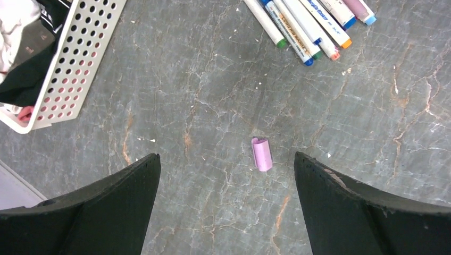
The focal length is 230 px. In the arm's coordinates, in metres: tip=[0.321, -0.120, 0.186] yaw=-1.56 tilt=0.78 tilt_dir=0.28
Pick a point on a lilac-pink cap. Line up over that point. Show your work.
Lilac-pink cap: at (260, 144)
Where the gripper would land: (260, 124)
Gap right in the picture ≈ 0.004 m
Gap up in the picture ≈ -0.024 m
Picture right, in the arm's axes = (cos(yaw), sin(yaw)) = (cos(-1.56), sin(-1.56)) = (0.011, -1.000)
Picture up, in the arm's axes = (-sin(yaw), cos(yaw)) = (1.000, 0.011)
Move = gap right × picture right + gap up × picture up = 0.004 × (0.011, -1.000) + (-0.024) × (1.000, 0.011) = (-0.024, -0.004) m
New position = tip + move = (0.321, -0.120) + (-0.024, -0.004) = (0.297, -0.124) m
Length of the move = √((-0.024)² + (-0.004)²) = 0.024 m
Lined up before moving (within 0.02 m)? 0.024 ≥ 0.02, so no
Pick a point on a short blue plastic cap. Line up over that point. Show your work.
Short blue plastic cap: at (372, 19)
Where the gripper would land: (260, 124)
Gap right in the picture ≈ 0.128 m
Gap up in the picture ≈ 0.125 m
Picture right, in the arm's axes = (cos(yaw), sin(yaw)) = (cos(-1.56), sin(-1.56)) = (0.011, -1.000)
Picture up, in the arm's axes = (-sin(yaw), cos(yaw)) = (1.000, 0.011)
Move = gap right × picture right + gap up × picture up = 0.128 × (0.011, -1.000) + 0.125 × (1.000, 0.011) = (0.126, -0.127) m
New position = tip + move = (0.321, -0.120) + (0.126, -0.127) = (0.447, -0.247) m
Length of the move = √(0.126² + (-0.127)²) = 0.179 m
Lined up before moving (within 0.02 m)? 0.179 ≥ 0.02, so no
